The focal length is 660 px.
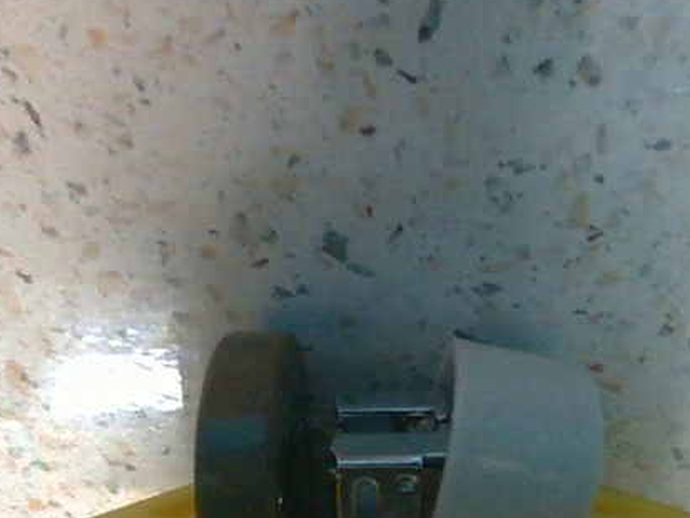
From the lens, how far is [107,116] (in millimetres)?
78

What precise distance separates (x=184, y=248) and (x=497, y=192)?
3.9cm

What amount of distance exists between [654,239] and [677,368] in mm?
18

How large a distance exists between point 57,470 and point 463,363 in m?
0.07

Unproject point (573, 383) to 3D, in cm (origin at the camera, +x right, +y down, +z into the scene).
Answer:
(2.5, 1.3, 6.9)

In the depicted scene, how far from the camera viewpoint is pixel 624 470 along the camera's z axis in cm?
8.5

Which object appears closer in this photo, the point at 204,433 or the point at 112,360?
the point at 204,433

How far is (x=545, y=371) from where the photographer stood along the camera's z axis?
0.230 feet

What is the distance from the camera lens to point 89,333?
0.296ft

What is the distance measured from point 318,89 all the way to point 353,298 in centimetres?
2.6

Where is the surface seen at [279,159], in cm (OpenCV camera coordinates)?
(-0.7, -1.1, 7.6)

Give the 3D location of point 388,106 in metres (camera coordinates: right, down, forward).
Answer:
(0.005, -0.017, 0.072)

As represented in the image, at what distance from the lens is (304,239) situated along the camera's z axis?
79mm

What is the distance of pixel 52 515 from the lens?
10.4 cm

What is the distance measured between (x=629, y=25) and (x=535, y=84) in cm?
1.1

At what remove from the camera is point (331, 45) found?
0.232ft

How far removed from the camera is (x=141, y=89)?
76 mm

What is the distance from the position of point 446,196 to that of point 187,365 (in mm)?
42

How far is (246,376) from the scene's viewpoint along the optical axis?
7.1cm

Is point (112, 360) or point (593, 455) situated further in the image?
point (112, 360)
